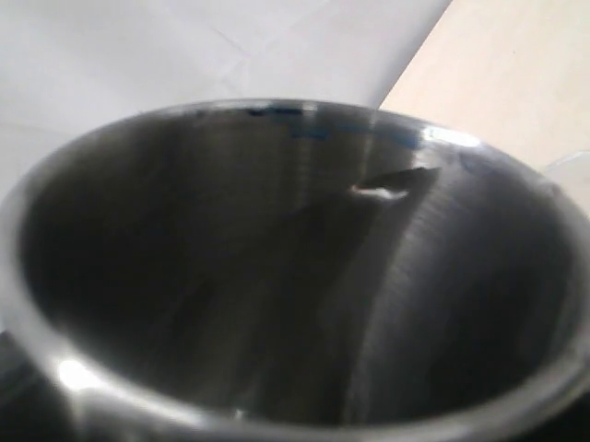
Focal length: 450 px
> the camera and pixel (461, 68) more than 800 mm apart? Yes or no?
no
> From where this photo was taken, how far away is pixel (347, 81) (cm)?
57.2 cm
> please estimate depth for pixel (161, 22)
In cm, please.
43.5 cm
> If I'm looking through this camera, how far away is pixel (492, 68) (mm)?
510 mm
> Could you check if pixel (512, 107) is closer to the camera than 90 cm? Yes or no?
yes
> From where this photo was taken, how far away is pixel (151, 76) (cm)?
43.1 cm
